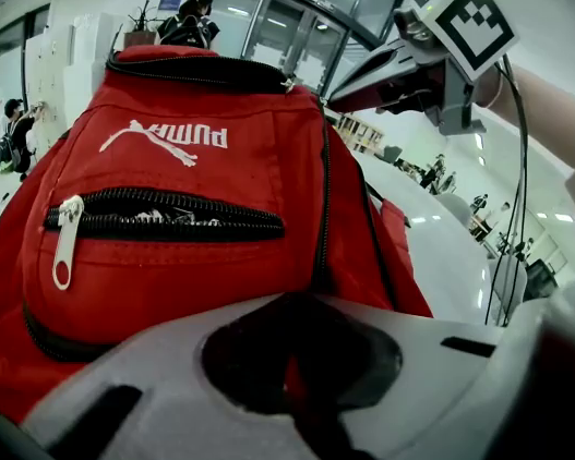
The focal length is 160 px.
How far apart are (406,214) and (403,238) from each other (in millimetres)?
150

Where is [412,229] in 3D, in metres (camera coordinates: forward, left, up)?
(0.295, -0.262, -0.004)

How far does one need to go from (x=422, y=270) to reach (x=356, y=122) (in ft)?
8.23

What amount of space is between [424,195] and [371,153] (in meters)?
2.24

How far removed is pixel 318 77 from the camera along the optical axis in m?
2.35

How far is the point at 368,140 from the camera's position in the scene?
212.9 centimetres

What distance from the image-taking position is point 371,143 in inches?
86.07

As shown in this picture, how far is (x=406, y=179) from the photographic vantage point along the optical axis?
2.028 ft

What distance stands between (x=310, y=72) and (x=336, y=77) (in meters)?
0.62

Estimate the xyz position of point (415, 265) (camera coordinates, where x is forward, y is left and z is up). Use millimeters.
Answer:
(214, -195, -59)

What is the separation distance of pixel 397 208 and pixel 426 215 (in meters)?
0.22

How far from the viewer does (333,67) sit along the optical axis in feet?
7.34

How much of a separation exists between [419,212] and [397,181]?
0.643ft

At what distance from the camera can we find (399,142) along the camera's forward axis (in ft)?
12.66

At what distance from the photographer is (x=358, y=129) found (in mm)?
1958

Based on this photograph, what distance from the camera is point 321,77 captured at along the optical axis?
2.37m

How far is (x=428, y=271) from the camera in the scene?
0.703 ft

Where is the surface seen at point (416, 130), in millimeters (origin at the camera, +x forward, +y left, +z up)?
(3671, -3935, 2966)
